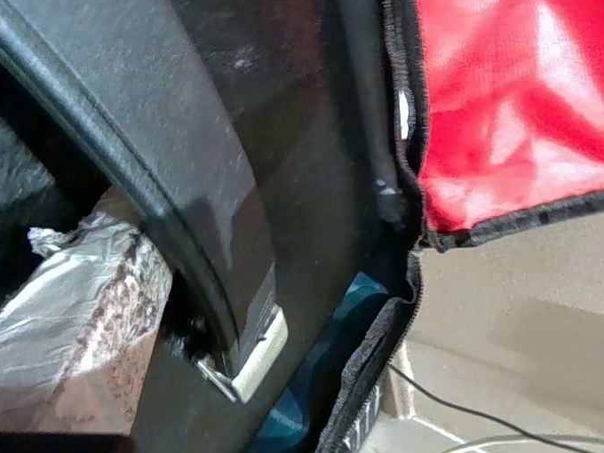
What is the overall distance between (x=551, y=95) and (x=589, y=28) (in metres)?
0.030

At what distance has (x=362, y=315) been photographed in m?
0.270

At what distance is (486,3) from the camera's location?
184mm

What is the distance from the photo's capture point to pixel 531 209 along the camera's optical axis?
24.8 centimetres

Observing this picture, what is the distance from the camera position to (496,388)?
56.5 cm

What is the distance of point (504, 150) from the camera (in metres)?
0.234

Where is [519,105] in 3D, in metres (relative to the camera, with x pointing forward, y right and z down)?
(0.217, 0.086, -0.048)

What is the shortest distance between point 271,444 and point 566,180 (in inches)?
6.60

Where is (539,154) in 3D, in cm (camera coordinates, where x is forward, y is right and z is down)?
(23.4, 10.1, -3.0)

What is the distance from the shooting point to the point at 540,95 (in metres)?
0.213

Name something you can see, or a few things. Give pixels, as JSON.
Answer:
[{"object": "case", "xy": [179, 98]}]

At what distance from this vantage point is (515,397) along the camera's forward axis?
0.555m

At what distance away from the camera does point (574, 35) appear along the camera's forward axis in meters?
0.193
